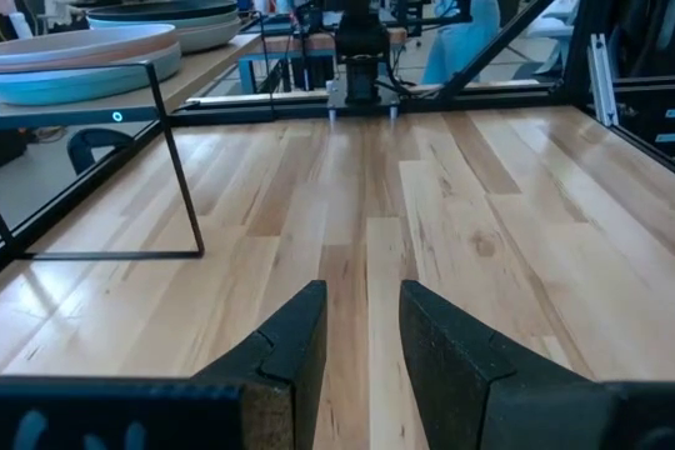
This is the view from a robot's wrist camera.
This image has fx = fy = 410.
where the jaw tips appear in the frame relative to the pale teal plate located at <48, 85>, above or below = below
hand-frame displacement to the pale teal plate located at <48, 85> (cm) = left 23.9; up 5.4; forward 24.5
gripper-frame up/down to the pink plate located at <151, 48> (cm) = up 8.6
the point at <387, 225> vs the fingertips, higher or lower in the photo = higher
